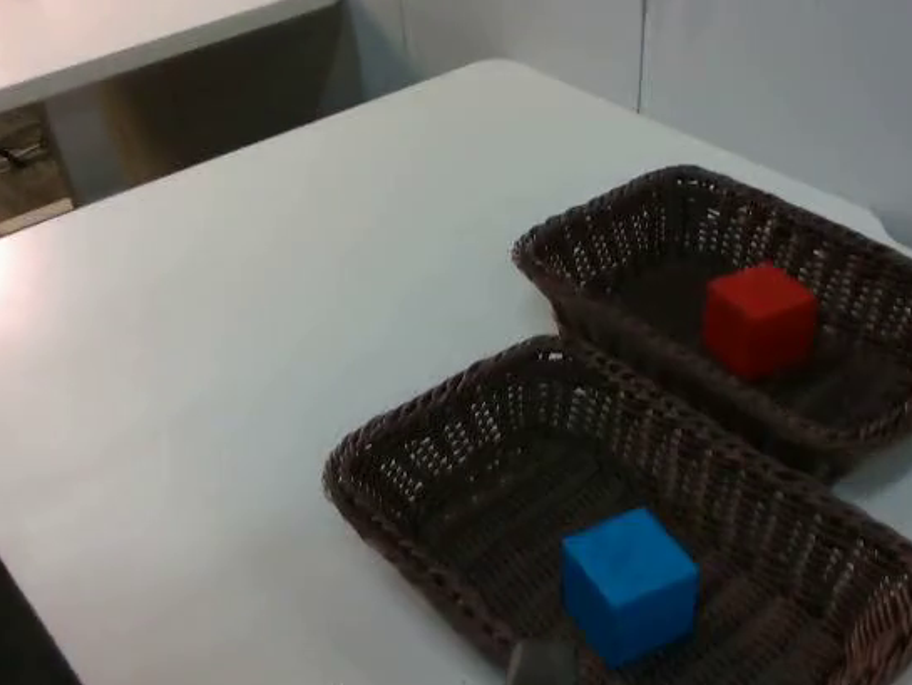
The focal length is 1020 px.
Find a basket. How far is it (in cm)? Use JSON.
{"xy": [466, 484], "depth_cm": 60.7}
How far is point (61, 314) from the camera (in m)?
0.78
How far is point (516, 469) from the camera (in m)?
0.62
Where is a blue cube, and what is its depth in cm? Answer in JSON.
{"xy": [630, 578], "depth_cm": 48.7}
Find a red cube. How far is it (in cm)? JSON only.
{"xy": [760, 322], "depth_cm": 63.3}
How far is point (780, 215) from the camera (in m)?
0.72
